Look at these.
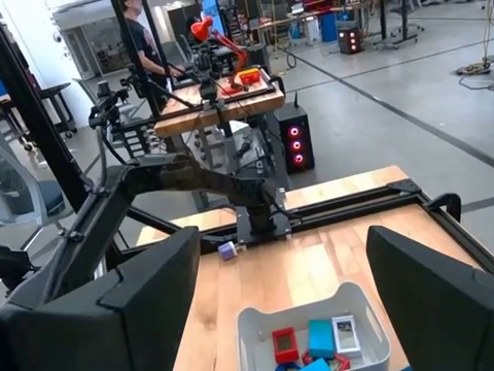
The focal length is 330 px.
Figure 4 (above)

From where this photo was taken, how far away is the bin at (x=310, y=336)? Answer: The estimated depth of the bin at (x=310, y=336) from the camera is 0.50 metres.
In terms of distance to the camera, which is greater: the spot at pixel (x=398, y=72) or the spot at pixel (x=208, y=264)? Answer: Of the spot at pixel (x=398, y=72) and the spot at pixel (x=208, y=264), the one farther from the camera is the spot at pixel (x=398, y=72).
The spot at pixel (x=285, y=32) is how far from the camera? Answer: The distance between the lens and the spot at pixel (x=285, y=32) is 6.25 metres.
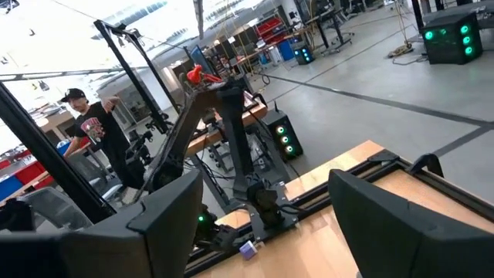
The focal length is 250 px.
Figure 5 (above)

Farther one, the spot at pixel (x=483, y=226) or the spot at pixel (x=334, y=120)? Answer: In this photo, of the spot at pixel (x=483, y=226) and the spot at pixel (x=334, y=120), the more distant one is the spot at pixel (x=334, y=120).
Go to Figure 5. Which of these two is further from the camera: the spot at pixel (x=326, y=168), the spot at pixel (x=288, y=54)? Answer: In terms of distance to the camera, between the spot at pixel (x=326, y=168) and the spot at pixel (x=288, y=54) the larger belongs to the spot at pixel (x=288, y=54).
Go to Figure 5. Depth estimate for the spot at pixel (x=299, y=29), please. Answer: From where the picture was taken, the spot at pixel (x=299, y=29) is about 5.42 metres away.
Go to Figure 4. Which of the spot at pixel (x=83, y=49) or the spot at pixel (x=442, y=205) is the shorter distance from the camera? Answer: Between the spot at pixel (x=442, y=205) and the spot at pixel (x=83, y=49), the nearer to the camera turns out to be the spot at pixel (x=442, y=205).
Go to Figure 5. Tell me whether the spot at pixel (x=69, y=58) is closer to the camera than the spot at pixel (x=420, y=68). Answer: No
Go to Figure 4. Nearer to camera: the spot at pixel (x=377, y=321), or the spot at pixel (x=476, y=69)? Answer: Between the spot at pixel (x=377, y=321) and the spot at pixel (x=476, y=69), the lens is nearest to the spot at pixel (x=377, y=321).
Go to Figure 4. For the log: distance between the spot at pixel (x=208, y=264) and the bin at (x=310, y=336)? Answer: The distance from the spot at pixel (x=208, y=264) to the bin at (x=310, y=336) is 0.31 metres.
